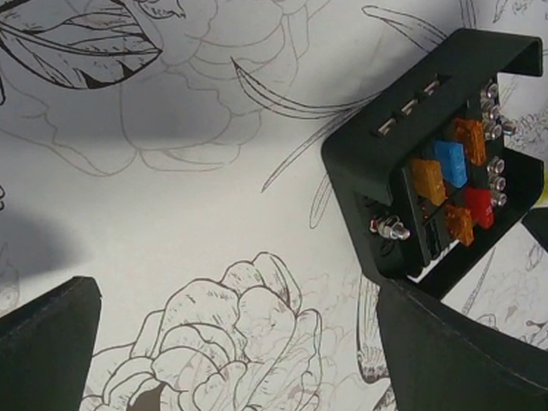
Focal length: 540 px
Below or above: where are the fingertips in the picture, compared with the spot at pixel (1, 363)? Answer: Above
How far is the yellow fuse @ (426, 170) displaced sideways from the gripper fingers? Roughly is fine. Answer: Right 7 centimetres
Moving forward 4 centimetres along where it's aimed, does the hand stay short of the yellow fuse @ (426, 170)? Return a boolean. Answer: True
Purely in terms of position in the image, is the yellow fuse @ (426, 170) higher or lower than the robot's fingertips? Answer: Higher
